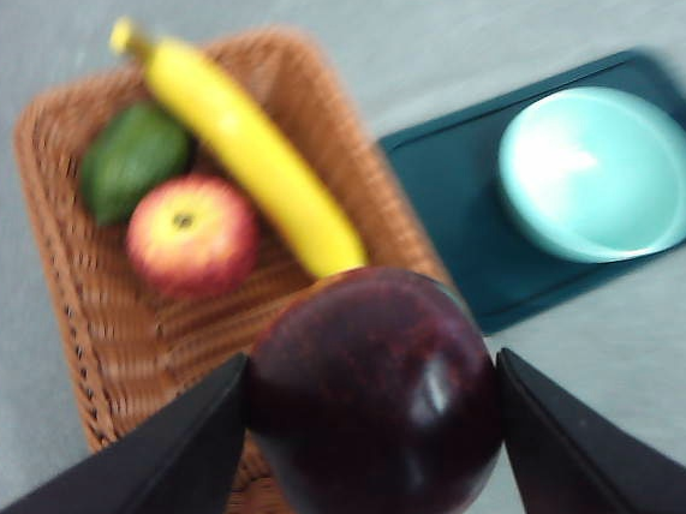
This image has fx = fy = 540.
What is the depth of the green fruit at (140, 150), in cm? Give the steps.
Actual size ≈ 7.1 cm
Endpoints: (83, 198), (177, 120)
Size in the image = √((177 - 83)² + (198 - 120)²) = 122 px
Depth = focal length × actual size / size in the image = 540 × 7.1 / 122 = 31.4 cm
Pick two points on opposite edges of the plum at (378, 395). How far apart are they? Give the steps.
Actual size ≈ 5.2 cm
Endpoints: (245, 395), (497, 395)
Size in the image = 497 - 245 = 252 px
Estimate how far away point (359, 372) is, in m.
0.102
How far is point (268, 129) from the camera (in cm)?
34.3
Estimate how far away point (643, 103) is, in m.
0.435
